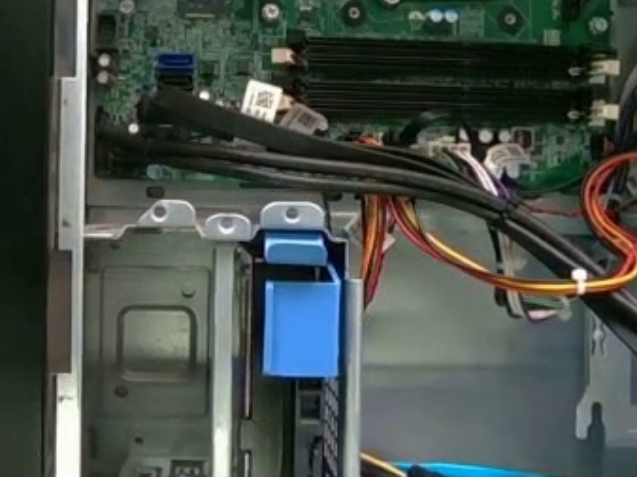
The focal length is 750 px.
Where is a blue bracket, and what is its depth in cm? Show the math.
Position in the image: (304, 315)
Edges: (301, 378), (304, 233)
Apparent span = √((304 - 301)² + (378 - 233)²) = 145 px
True span ≈ 4.0 cm
Depth = focal length · true span / apparent span = 750 · 4.0 / 145 = 20.7 cm
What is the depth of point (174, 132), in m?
0.313
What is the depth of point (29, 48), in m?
0.185
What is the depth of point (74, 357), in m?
0.192
